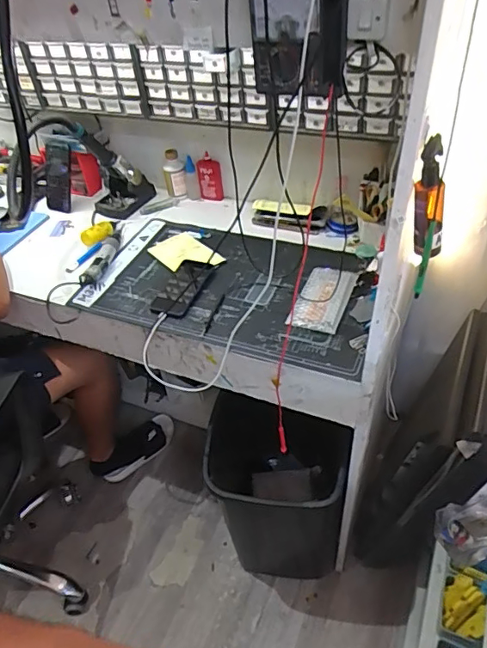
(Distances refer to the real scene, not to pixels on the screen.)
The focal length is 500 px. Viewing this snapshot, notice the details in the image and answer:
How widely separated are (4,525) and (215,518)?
1.964 ft

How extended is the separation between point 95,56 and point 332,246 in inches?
23.11

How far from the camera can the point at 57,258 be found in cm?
112.3

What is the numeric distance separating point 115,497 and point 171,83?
116.3 cm

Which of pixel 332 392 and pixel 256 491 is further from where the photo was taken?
pixel 256 491

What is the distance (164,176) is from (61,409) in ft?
2.94

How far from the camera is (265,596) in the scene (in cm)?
130.8

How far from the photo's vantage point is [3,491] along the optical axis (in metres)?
1.03

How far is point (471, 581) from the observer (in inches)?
35.89

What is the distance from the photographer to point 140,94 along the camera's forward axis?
3.150ft

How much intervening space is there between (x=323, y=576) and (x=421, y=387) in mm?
576

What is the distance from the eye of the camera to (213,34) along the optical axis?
67.6 cm

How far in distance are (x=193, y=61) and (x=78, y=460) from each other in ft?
4.04

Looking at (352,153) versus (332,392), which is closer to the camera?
(332,392)

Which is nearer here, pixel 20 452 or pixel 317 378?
pixel 317 378

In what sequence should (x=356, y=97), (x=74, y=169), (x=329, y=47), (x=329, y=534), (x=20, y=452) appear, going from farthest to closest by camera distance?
(x=329, y=534) → (x=74, y=169) → (x=20, y=452) → (x=356, y=97) → (x=329, y=47)

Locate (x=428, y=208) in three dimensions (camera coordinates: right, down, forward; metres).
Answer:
(0.246, -0.154, 0.662)

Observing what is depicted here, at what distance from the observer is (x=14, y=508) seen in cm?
106.2

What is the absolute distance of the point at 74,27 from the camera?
747mm

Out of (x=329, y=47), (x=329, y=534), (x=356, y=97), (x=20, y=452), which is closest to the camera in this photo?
(x=329, y=47)

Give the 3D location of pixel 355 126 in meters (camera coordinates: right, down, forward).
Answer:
(0.199, -0.350, 0.880)

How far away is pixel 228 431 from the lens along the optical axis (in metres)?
1.49

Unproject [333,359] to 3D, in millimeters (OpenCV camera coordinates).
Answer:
(156, 62, 859)
